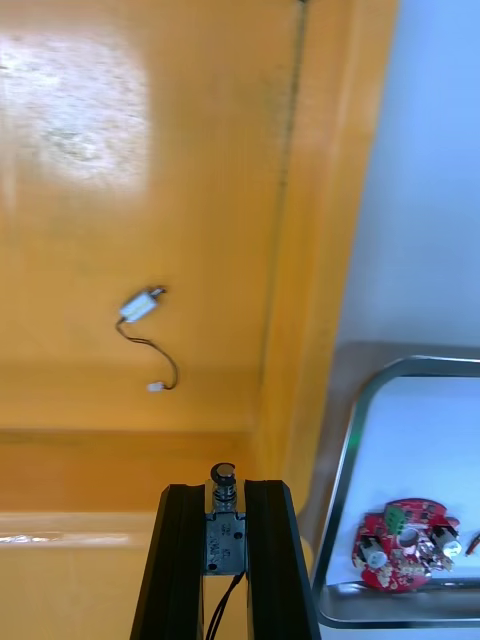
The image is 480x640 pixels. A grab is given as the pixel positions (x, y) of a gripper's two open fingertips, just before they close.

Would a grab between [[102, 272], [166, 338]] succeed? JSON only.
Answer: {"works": true}

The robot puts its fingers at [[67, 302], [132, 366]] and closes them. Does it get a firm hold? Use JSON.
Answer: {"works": false, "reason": "misses"}

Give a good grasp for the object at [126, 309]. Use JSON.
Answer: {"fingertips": [[124, 279], [163, 318]]}

